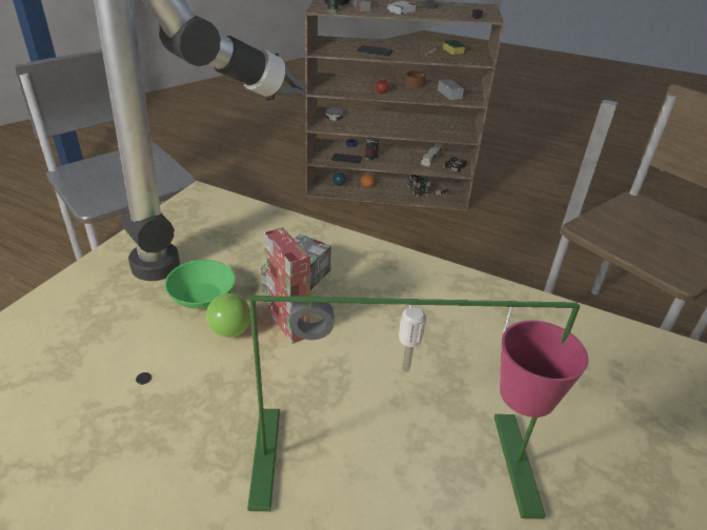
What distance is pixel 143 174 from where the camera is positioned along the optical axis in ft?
3.237

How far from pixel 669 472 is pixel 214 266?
81.0 centimetres

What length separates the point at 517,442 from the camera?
2.765ft

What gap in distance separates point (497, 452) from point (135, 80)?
790 millimetres

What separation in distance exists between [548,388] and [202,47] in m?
0.729

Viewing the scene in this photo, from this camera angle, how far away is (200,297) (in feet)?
3.500

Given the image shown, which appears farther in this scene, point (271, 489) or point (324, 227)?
point (324, 227)

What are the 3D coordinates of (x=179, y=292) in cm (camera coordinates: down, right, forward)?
(5.3, -32.8, 106.4)

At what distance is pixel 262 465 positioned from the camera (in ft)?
2.581

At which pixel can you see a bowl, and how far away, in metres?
(199, 283), 1.097 metres

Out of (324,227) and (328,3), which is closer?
(324,227)

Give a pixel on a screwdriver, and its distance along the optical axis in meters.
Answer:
(411,333), 0.634 meters

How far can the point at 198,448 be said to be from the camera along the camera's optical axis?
0.815 m

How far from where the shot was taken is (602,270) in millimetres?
2318

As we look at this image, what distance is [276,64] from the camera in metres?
1.047

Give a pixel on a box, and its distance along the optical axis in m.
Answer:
(285, 277), 0.916 m

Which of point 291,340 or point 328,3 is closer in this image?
point 291,340

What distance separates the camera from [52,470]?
77.2cm

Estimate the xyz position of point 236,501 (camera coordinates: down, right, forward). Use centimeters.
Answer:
(31.3, -15.6, 75.6)

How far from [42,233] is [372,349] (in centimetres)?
214.2
